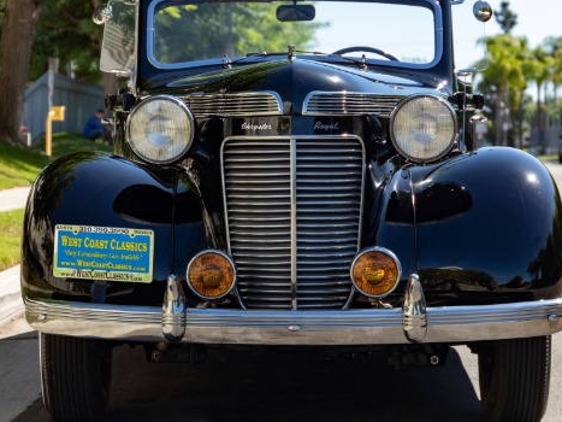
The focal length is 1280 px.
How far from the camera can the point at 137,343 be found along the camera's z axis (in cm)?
525

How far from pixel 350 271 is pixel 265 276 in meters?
0.36

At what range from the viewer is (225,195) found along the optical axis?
545 cm

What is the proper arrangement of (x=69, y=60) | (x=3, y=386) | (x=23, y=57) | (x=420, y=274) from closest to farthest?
(x=420, y=274), (x=3, y=386), (x=23, y=57), (x=69, y=60)

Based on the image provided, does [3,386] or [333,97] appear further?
[3,386]

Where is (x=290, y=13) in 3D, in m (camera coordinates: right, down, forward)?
(0.05, -1.10, 7.17)

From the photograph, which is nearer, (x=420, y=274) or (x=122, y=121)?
(x=420, y=274)

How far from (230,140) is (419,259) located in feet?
3.19

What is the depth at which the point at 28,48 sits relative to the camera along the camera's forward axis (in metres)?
27.9

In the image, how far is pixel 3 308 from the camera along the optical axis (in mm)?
9045

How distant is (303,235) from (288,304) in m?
0.29

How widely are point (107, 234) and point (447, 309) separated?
1.42 metres

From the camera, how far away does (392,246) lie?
529 cm

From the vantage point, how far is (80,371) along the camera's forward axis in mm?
5521

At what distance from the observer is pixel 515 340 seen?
17.8 ft

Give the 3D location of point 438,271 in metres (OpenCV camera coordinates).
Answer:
(0.64, 0.25, 5.21)

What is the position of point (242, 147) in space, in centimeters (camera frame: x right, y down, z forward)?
(-16, -27, 549)

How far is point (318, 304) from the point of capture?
532 cm

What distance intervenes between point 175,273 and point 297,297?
519 millimetres

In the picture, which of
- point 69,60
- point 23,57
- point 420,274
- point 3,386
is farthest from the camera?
point 69,60

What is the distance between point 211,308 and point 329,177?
2.51 ft

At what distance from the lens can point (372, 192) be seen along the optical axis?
5.47m
